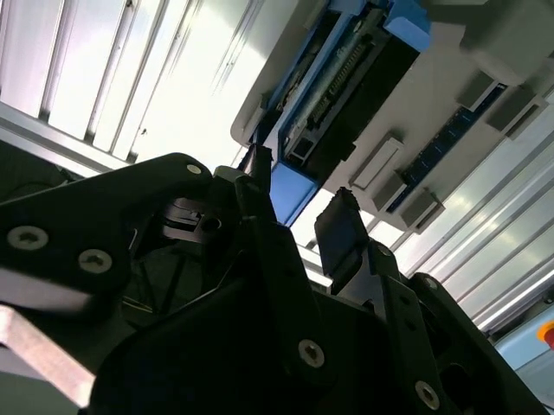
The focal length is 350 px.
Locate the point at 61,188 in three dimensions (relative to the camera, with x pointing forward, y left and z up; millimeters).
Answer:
(75, 48, 4)

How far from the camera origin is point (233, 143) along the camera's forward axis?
1.021 ft

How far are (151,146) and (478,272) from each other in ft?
1.239

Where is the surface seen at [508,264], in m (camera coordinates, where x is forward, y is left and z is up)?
(0.383, -0.262, -0.066)

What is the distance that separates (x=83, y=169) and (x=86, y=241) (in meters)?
0.294

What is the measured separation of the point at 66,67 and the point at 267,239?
0.918 ft

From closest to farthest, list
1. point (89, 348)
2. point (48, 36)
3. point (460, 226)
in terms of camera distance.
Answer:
1. point (89, 348)
2. point (48, 36)
3. point (460, 226)

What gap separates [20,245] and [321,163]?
115 millimetres

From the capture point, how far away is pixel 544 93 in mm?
282

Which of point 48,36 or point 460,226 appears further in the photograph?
point 460,226

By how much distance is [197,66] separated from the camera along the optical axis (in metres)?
0.276

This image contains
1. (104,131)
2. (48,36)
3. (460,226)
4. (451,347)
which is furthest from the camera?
(460,226)

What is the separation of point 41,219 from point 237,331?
0.044 m

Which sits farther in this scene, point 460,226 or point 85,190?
point 460,226

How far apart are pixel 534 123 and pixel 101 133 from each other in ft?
1.260

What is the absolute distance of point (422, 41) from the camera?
11.6 centimetres

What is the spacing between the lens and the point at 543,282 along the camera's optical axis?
0.396 meters

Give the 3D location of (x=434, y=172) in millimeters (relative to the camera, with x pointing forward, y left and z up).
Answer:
(316, -147, 31)

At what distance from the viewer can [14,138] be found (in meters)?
0.304

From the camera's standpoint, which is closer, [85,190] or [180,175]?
[85,190]

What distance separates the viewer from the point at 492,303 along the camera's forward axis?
16.34 inches

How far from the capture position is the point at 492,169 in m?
0.323

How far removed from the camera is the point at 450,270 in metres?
0.390
